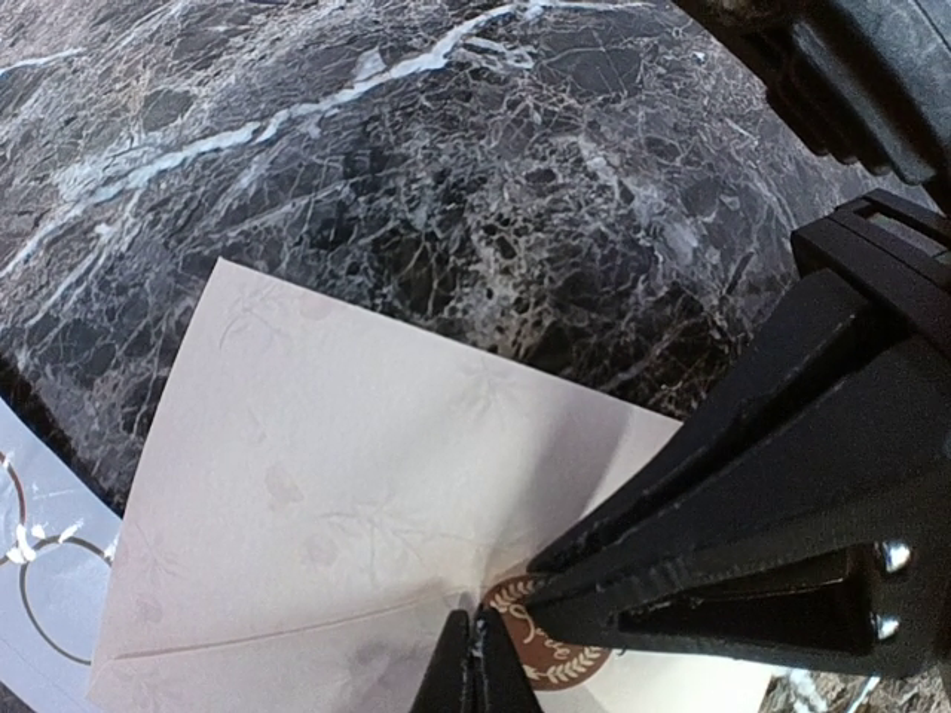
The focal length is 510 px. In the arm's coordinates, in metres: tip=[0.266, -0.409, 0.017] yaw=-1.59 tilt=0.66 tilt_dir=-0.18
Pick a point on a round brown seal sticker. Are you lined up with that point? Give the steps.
Round brown seal sticker: pixel (556, 667)
Where the gripper would land if lowered vertically: (472, 624)
Offset right in the image ≈ 0.018 m
Offset up in the image ≈ -0.011 m
Image right, in the arm's axes = (cos(yaw), sin(yaw)) = (cos(-1.59), sin(-1.59)) = (-0.019, -1.000)
Image up, in the arm's axes = (-sin(yaw), cos(yaw)) = (1.000, -0.019)
Move = offset right * image right + offset up * image up = 0.018 * (-0.019, -1.000) + (-0.011) * (1.000, -0.019) = (-0.011, -0.018) m
New position = tip + move = (0.266, -0.409) + (-0.011, -0.018) = (0.255, -0.427) m
Distance to move = sqrt((-0.011)^2 + (-0.018)^2) = 0.021 m
Lined up (within 0.02 m)? 0.021 >= 0.02, so no
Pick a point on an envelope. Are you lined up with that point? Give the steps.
Envelope: pixel (354, 476)
Where the gripper would land if lowered vertically: (472, 624)
Offset right in the image ≈ -0.024 m
Offset up in the image ≈ 0.032 m
Image right, in the arm's axes = (cos(yaw), sin(yaw)) = (cos(-1.59), sin(-1.59)) = (-0.019, -1.000)
Image up, in the arm's axes = (-sin(yaw), cos(yaw)) = (1.000, -0.019)
Move = offset right * image right + offset up * image up = -0.024 * (-0.019, -1.000) + 0.032 * (1.000, -0.019) = (0.032, 0.023) m
New position = tip + move = (0.266, -0.409) + (0.032, 0.023) = (0.298, -0.386) m
Distance to move = sqrt(0.032^2 + 0.023^2) = 0.039 m
Lined up (within 0.02 m)? 0.039 >= 0.02, so no
